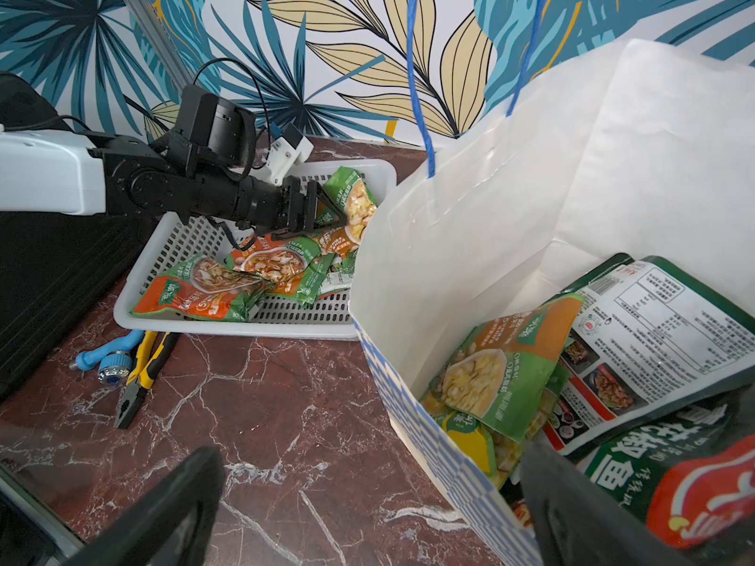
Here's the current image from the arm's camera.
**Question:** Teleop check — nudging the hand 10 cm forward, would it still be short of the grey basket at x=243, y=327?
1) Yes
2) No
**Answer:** 1

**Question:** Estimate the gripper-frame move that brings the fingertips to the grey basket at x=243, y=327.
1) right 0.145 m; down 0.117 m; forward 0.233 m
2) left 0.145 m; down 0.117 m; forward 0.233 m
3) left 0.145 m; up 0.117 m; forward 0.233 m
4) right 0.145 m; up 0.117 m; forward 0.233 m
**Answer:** 2

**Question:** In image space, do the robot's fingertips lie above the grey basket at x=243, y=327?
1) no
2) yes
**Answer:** 1

